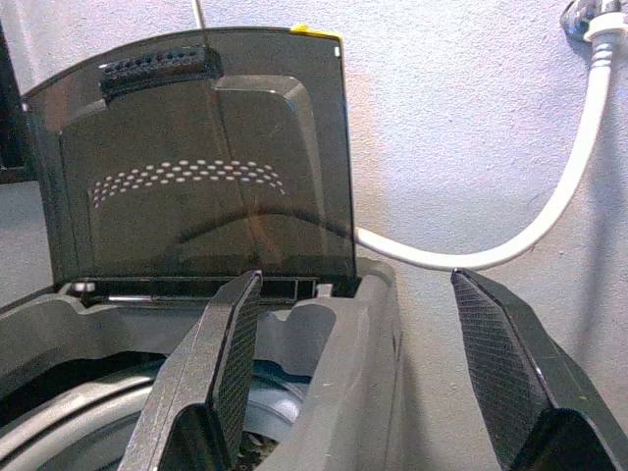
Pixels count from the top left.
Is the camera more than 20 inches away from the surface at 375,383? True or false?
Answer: false
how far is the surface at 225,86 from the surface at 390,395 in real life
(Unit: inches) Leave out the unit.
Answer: 13.5
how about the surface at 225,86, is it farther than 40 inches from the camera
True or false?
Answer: false
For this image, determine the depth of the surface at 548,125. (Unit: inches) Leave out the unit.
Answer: 19.2
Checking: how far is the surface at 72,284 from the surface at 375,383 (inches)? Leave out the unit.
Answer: 17.0
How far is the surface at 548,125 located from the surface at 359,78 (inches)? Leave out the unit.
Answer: 9.6
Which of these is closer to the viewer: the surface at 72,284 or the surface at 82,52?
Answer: surface at 72,284
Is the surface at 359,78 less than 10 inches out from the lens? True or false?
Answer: false
